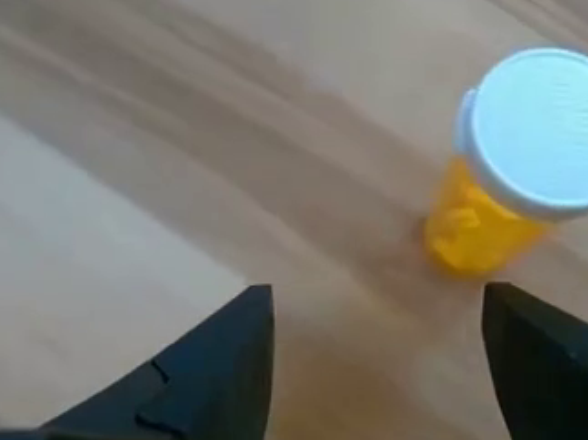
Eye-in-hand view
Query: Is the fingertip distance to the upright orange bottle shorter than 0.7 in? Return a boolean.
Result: false
